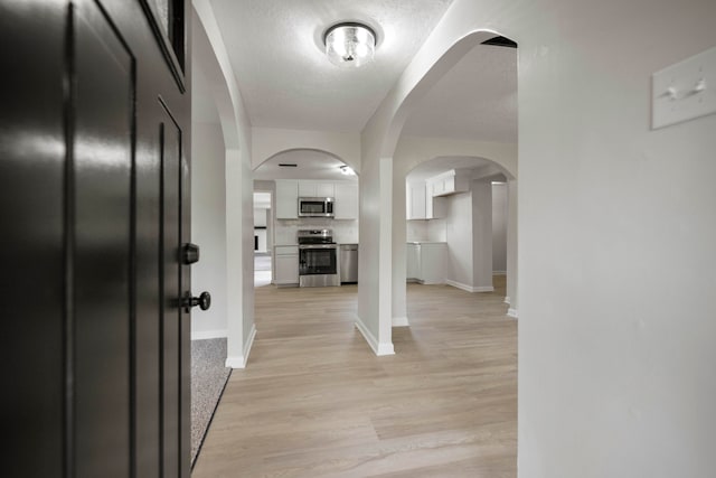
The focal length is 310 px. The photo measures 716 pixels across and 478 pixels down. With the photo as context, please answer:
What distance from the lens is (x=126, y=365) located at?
0.51 metres

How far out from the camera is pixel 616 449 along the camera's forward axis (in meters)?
0.75

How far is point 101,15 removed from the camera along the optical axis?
1.37ft

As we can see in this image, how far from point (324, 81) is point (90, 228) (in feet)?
7.34

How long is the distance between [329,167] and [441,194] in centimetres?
236

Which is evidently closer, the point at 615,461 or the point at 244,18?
the point at 615,461

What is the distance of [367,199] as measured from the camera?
10.9ft

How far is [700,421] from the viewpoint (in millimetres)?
599

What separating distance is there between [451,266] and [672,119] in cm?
613

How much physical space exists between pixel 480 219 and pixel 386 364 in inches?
162

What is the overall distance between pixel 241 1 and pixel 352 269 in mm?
5522

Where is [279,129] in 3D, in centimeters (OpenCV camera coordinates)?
(-83, -116, 329)

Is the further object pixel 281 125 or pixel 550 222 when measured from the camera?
pixel 281 125

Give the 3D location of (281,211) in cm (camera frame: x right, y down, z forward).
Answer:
(-159, -58, 646)

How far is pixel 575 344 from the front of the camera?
86cm

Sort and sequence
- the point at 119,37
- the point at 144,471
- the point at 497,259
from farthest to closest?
the point at 497,259 → the point at 144,471 → the point at 119,37

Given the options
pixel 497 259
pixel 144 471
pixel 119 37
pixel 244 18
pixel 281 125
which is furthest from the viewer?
pixel 497 259

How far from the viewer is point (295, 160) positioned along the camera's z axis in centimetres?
493

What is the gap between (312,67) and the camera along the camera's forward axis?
2.12 metres

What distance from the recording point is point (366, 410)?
1938mm

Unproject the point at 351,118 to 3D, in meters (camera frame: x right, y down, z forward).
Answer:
(-0.06, -1.18, 3.04)

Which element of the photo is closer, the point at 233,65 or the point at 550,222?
the point at 550,222

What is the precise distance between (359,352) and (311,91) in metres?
2.28
